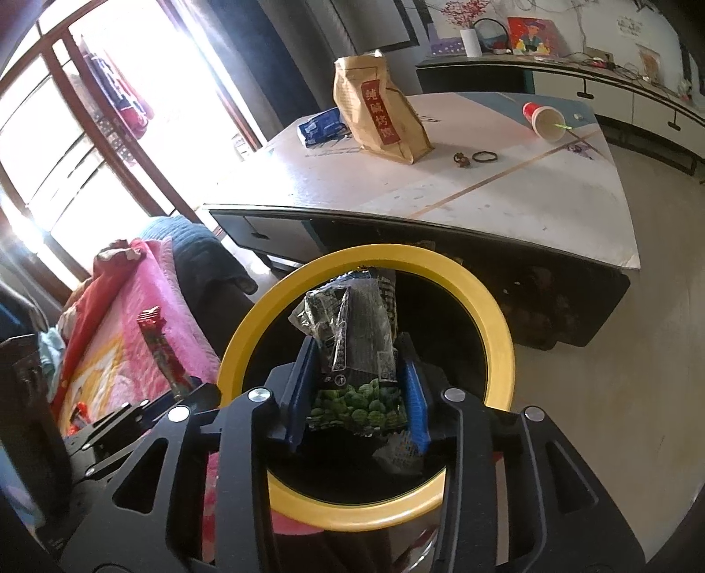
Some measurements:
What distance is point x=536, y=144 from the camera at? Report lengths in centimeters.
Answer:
~42 centimeters
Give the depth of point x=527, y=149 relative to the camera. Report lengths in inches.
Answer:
~16 inches
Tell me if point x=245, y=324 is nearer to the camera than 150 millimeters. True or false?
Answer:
false
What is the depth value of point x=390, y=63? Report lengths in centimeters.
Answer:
~161 centimeters
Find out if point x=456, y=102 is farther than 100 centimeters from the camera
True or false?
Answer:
false
